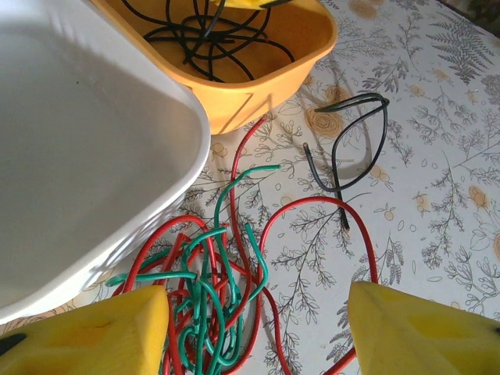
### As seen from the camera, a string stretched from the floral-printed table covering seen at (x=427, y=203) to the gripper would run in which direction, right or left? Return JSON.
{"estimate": "left"}

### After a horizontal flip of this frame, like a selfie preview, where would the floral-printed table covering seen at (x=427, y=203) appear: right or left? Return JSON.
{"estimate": "left"}

